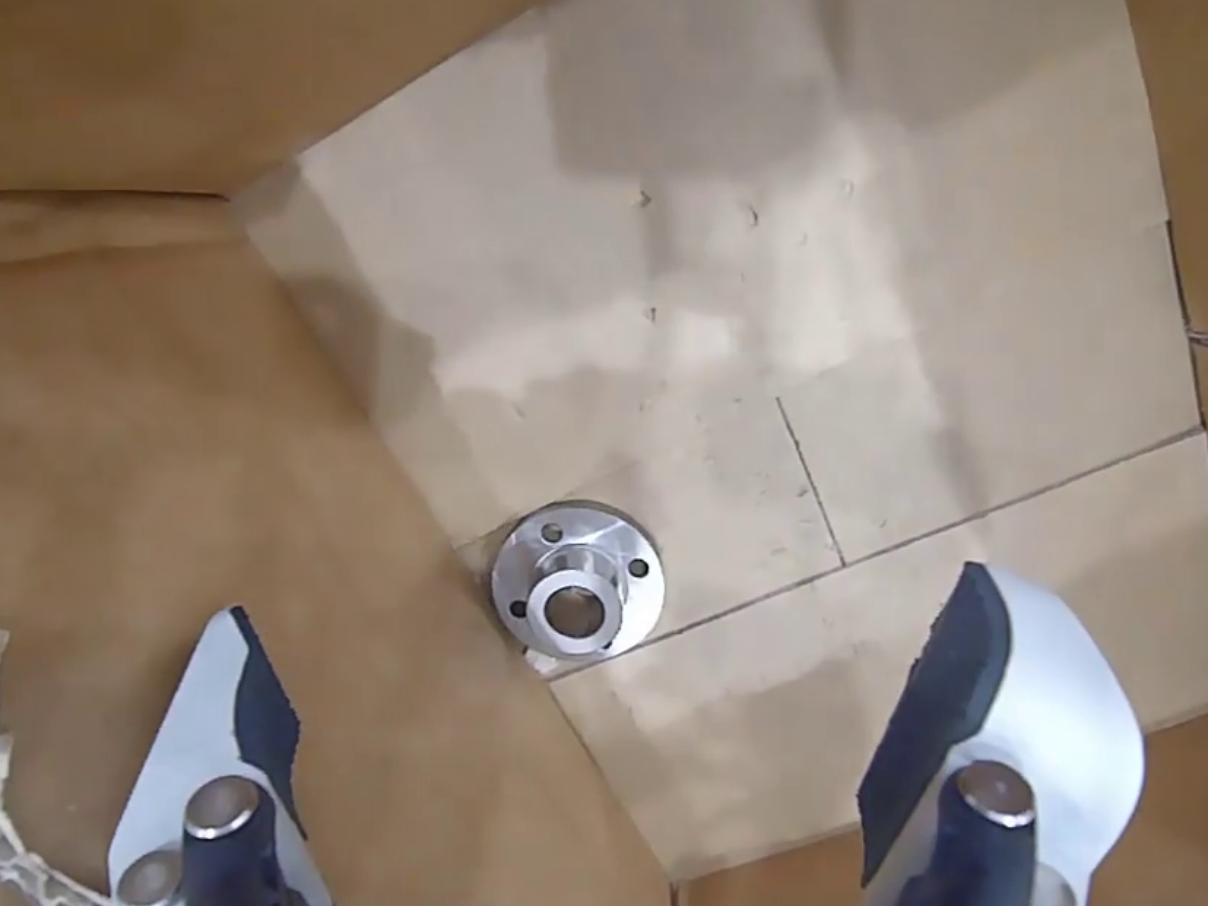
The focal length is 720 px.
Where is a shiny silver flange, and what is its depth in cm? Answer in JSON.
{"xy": [577, 580], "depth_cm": 22.4}
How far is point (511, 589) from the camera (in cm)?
23.2
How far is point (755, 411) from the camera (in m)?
0.22
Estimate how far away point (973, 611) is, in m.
0.09
